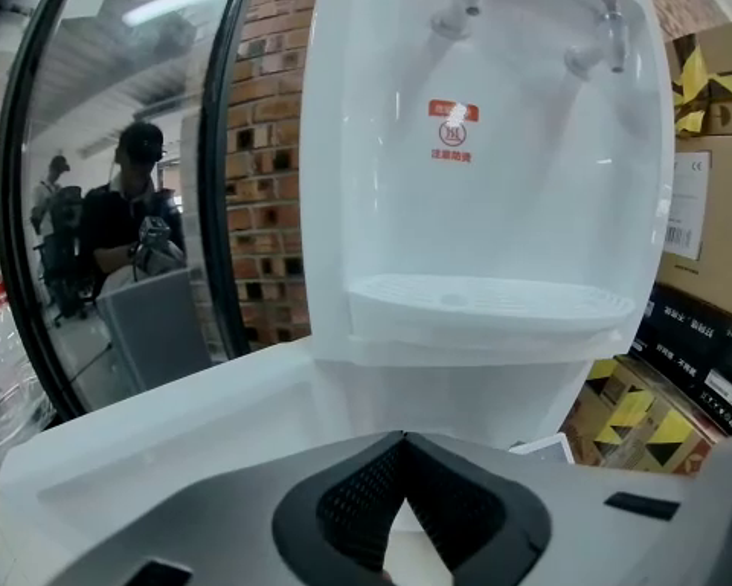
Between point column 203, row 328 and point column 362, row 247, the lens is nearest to point column 362, row 247.
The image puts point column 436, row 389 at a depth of 199 mm.
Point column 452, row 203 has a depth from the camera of 142 mm.
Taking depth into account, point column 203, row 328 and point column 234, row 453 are 605 mm apart.
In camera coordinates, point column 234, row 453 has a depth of 141 mm.
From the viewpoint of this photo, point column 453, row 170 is 135 mm away.
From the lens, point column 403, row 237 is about 154 mm away.
